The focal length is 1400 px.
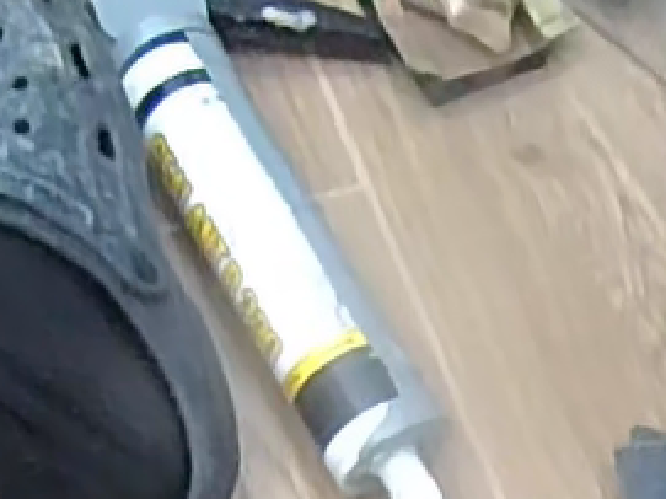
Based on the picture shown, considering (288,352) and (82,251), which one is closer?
(82,251)

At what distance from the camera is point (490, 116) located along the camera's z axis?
68.8cm

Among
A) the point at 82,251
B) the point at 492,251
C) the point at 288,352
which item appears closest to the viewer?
the point at 82,251

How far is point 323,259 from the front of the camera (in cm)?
58.0

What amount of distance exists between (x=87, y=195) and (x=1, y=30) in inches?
3.29

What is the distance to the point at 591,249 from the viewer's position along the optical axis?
2.133 feet

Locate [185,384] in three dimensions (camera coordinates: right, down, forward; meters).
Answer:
(-0.055, 0.050, 0.519)

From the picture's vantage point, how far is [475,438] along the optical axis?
59.2cm

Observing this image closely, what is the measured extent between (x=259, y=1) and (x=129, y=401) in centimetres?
25.8

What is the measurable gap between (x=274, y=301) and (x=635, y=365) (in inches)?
6.52

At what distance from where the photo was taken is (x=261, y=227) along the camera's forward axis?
1.922ft

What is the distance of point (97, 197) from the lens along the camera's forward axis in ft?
1.756

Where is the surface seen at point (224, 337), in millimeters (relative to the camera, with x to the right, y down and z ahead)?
(-46, 38, 598)

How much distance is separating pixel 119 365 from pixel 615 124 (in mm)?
301

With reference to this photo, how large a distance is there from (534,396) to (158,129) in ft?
0.658

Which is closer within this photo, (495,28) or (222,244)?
(222,244)

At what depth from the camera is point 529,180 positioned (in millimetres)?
670

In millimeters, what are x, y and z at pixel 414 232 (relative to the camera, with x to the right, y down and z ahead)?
(37, -8, 650)

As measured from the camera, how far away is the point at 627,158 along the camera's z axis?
2.221ft

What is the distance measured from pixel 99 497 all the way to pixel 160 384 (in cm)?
4.7

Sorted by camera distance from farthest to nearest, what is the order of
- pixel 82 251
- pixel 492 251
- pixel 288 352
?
pixel 492 251 → pixel 288 352 → pixel 82 251

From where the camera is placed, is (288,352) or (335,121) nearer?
(288,352)

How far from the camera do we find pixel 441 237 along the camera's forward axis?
0.650 metres
